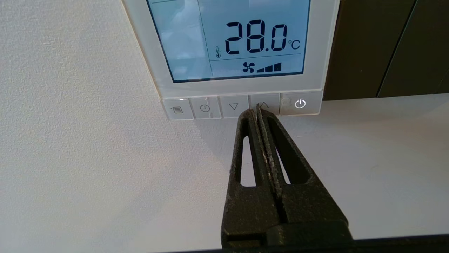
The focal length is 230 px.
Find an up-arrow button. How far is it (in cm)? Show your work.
Pixel: (268, 103)
Edge pixels: (249, 104), (279, 104)
Apparent size = 279 − 249 = 30 px
Actual size ≈ 1.5 cm
Distance from the camera = focal length × actual size ÷ apparent size = 230 × 1.5 ÷ 30 = 11.5 cm
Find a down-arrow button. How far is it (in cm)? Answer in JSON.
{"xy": [233, 106], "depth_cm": 11.9}
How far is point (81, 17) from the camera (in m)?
0.110
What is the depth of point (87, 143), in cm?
16.9
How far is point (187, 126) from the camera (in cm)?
15.2
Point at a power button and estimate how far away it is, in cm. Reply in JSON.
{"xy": [300, 103], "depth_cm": 11.4}
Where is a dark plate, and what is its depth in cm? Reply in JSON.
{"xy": [386, 49], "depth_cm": 9.8}
